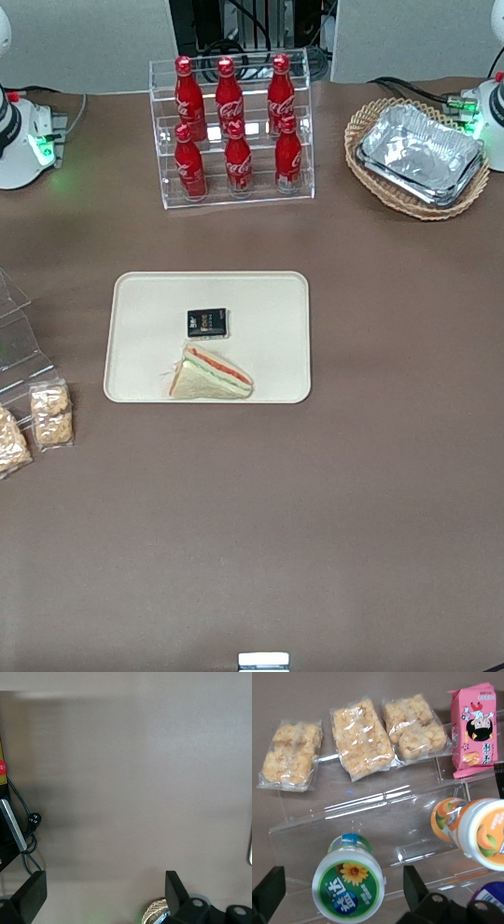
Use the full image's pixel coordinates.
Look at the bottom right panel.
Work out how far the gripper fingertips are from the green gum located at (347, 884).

1.2 centimetres

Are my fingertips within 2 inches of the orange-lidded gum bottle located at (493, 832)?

No

